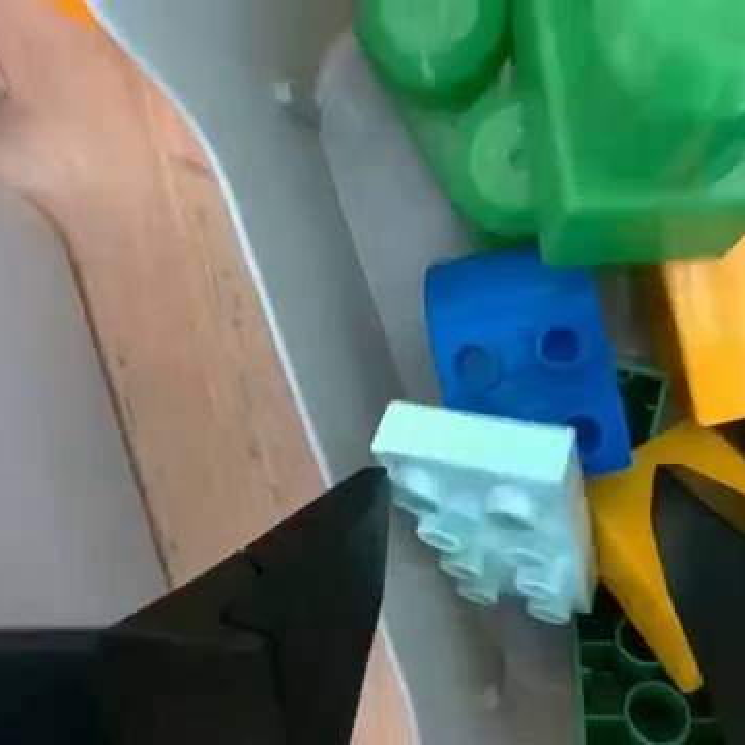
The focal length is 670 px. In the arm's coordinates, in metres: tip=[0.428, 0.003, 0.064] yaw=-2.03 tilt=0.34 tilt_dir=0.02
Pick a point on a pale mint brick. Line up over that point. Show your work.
Pale mint brick: at (489, 503)
Spot straight below the gripper: (519, 492)
Offset right in the picture ≈ -0.005 m
Offset up in the picture ≈ -0.001 m
Picture right, in the arm's axes = (cos(yaw), sin(yaw)) = (cos(-2.03), sin(-2.03)) = (-0.443, -0.896)
Picture up, in the arm's axes = (-sin(yaw), cos(yaw)) = (0.896, -0.443)
Move = offset right × picture right + offset up × picture up = -0.005 × (-0.443, -0.896) + (-0.001) × (0.896, -0.443) = (0.001, 0.005) m
New position = tip + move = (0.428, 0.003) + (0.001, 0.005) = (0.429, 0.008) m
Distance to move = √(0.001² + 0.005²) = 0.005 m
Already lined up (within 0.02 m)? 0.005 < 0.02, so yes
